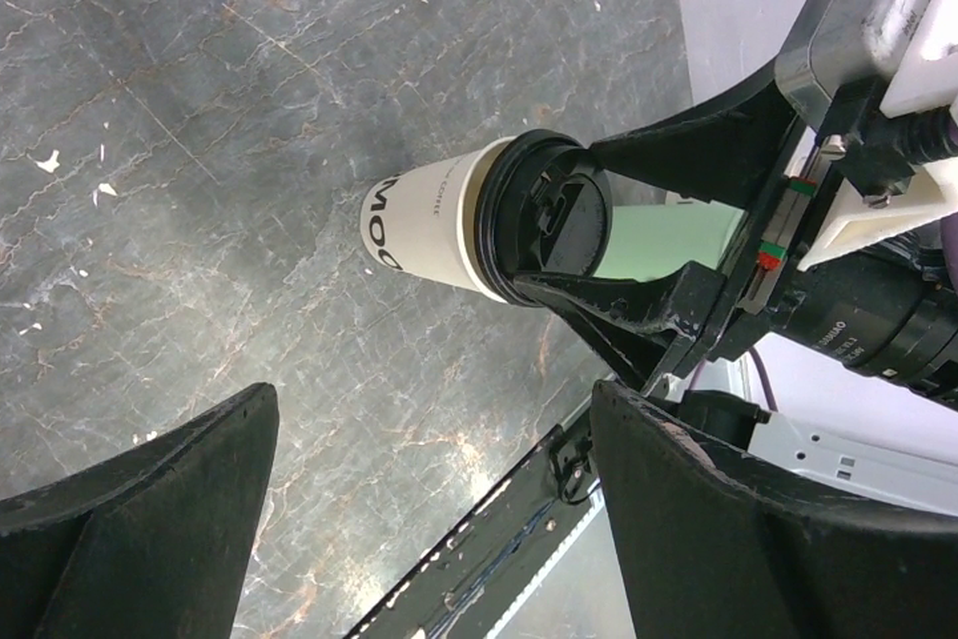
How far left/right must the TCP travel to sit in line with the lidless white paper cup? 0.7cm to the left.
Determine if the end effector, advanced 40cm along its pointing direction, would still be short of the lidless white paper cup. No.
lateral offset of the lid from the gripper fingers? 5.4cm to the right.
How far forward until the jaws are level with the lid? Approximately 13.5cm.
